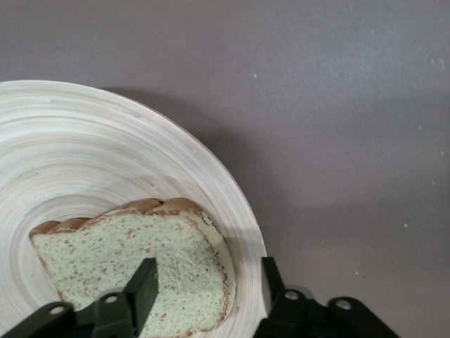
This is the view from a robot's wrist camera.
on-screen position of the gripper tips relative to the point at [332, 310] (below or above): Above.
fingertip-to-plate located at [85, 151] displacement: Left by 4 inches / up by 3 inches / forward by 2 inches.
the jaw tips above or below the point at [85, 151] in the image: Below.
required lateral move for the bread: Left.
